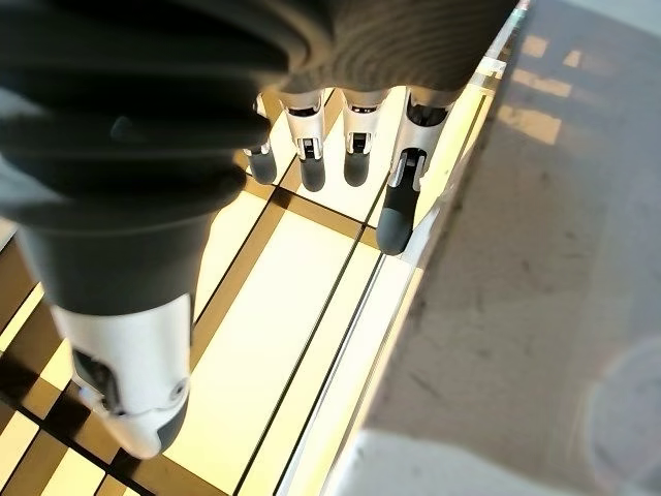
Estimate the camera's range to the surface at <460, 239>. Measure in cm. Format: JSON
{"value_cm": 10}
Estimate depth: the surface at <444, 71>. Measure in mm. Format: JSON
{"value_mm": 72}
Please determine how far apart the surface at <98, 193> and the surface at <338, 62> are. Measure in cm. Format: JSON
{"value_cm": 5}
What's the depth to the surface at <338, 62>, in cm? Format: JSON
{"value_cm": 7}
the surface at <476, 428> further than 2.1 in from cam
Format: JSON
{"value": true}
